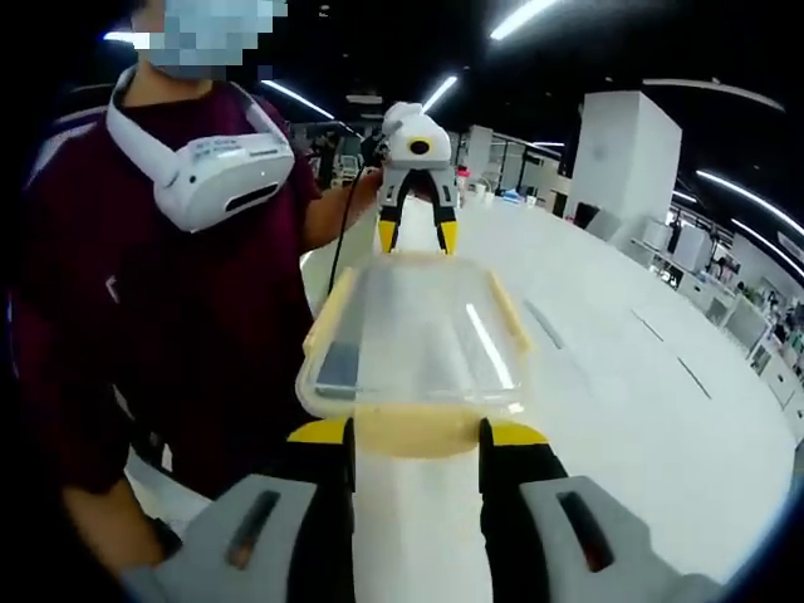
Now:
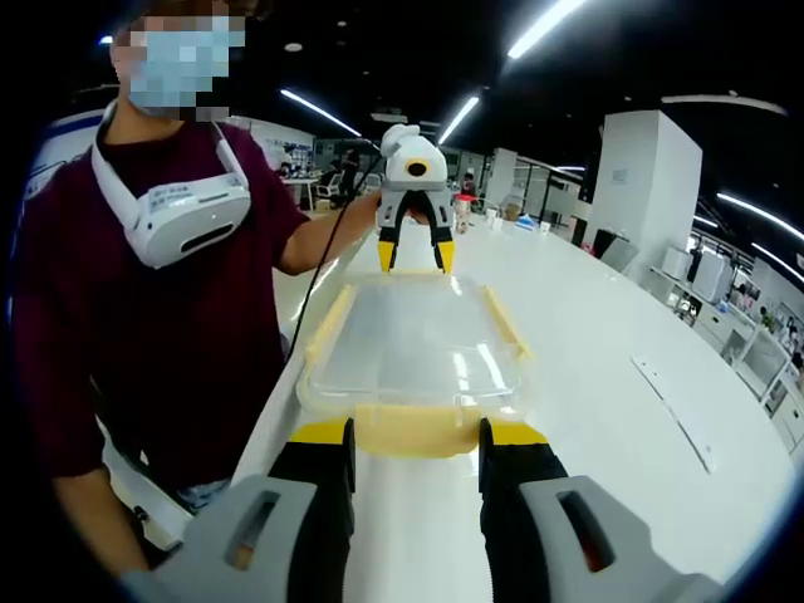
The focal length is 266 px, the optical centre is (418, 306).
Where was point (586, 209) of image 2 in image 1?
[565, 183]
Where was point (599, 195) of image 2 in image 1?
[579, 170]
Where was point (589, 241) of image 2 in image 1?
[571, 214]
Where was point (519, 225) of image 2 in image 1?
[506, 199]
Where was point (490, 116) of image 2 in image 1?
[468, 95]
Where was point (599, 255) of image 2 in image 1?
[584, 228]
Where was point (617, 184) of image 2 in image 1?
[598, 160]
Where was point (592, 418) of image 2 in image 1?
[616, 351]
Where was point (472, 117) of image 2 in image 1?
[450, 96]
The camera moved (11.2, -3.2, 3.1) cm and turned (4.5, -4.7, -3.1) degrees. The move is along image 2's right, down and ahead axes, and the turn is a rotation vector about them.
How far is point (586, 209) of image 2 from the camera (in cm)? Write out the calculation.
In image 1: (565, 183)
Lens distortion: too large to triangulate
Depth ≈ 323.0 cm
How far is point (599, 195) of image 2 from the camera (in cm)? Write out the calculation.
In image 1: (579, 170)
Lens distortion: too large to triangulate
Depth ≈ 270.4 cm
